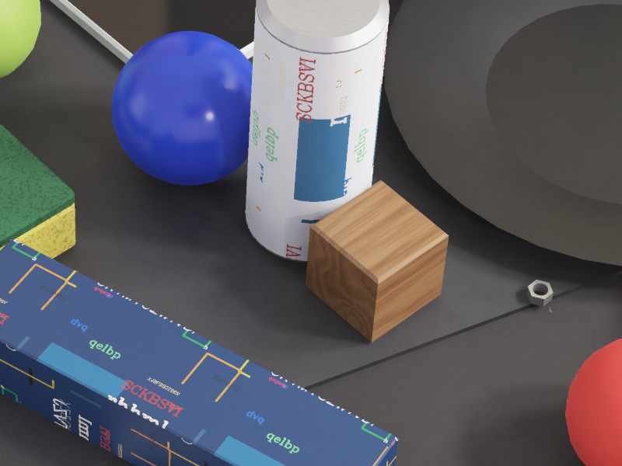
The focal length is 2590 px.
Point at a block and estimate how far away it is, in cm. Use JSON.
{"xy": [375, 260], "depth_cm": 105.9}
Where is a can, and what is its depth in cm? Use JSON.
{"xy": [312, 114], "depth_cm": 103.6}
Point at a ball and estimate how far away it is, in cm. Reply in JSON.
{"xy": [185, 108], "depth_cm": 108.6}
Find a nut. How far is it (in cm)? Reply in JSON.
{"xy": [542, 288], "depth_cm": 110.4}
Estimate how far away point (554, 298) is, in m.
1.107
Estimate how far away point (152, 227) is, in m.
1.118
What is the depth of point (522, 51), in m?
1.196
